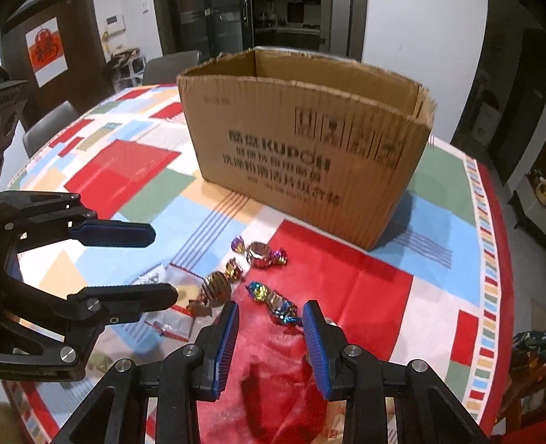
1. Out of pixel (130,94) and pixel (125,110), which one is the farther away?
pixel (130,94)
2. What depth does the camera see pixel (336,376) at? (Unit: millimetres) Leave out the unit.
64
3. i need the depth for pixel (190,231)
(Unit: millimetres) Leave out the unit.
251
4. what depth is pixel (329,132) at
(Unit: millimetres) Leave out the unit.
156
